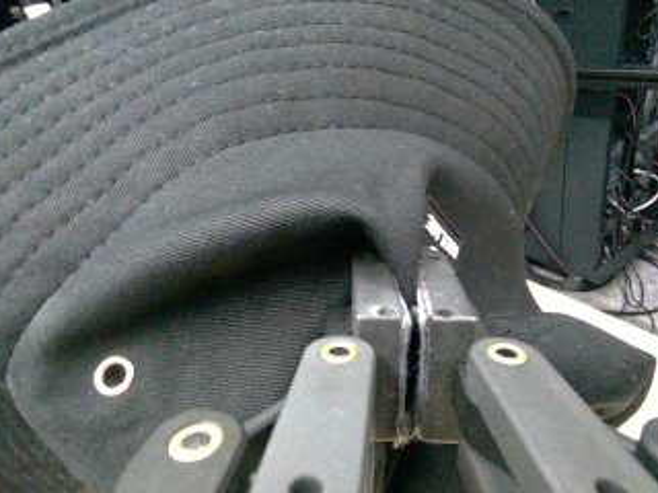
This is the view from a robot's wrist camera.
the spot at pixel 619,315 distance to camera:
137 centimetres
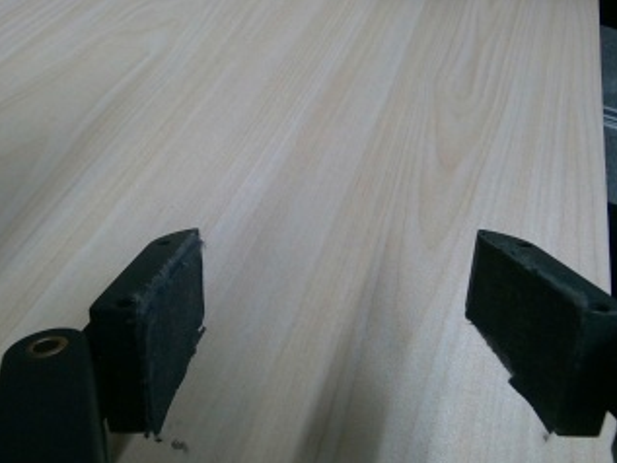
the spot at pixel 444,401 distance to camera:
13 centimetres
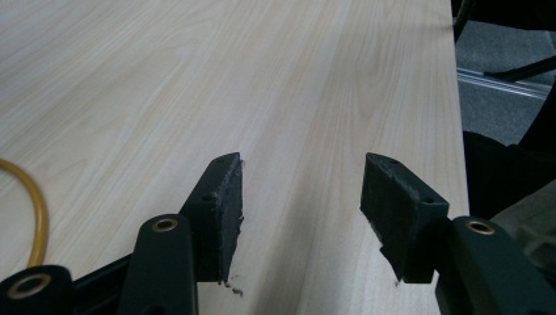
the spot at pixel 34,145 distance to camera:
19 centimetres
